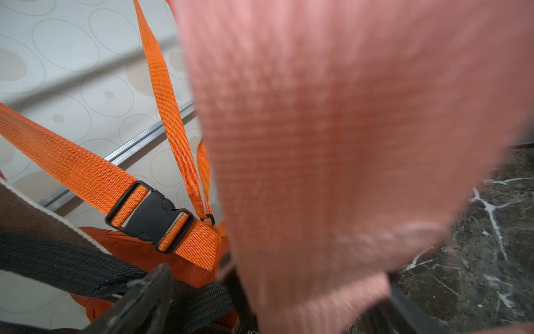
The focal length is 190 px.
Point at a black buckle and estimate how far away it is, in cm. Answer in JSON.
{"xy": [154, 216], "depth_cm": 18.0}
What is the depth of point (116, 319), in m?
0.06
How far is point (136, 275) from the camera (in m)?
0.14
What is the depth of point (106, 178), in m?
0.16
